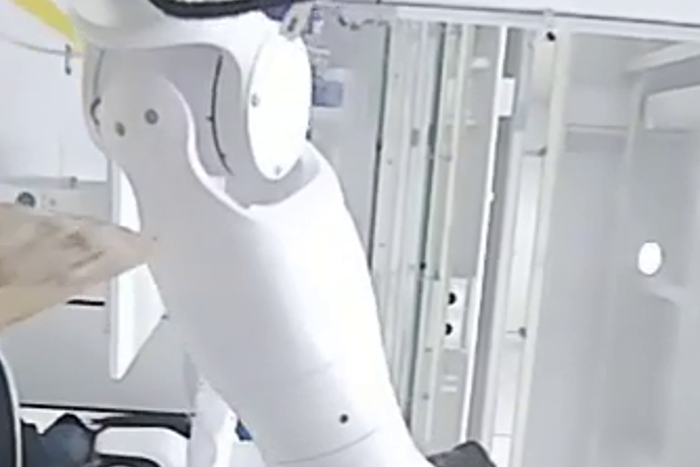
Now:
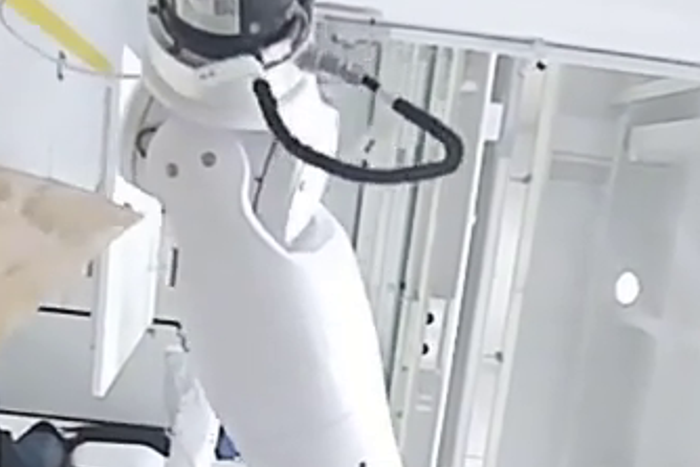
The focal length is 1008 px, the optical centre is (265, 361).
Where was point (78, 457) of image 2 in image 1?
[102, 444]
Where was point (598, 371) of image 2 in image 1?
[624, 342]
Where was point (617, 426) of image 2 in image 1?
[646, 396]
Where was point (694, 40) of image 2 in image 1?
out of view
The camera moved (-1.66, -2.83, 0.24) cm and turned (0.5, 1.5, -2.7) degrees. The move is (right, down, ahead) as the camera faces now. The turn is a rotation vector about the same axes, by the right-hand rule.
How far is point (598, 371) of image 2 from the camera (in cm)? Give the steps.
Same point in image 1: (624, 342)
Lens distortion: small
Without the rotation = (624, 342) rotated by (-0.5, -1.5, 2.7) degrees = (595, 367)
Disparity in y = 367 - 371 = -4 px, too small to triangulate
Estimated depth ≈ 739.4 cm
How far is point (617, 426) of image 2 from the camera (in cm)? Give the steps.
Same point in image 1: (646, 396)
Lens distortion: small
Without the rotation = (646, 396) rotated by (-0.5, -1.5, 2.7) degrees = (614, 422)
Disparity in y = 422 - 426 = -4 px, too small to triangulate
Estimated depth ≈ 739.3 cm
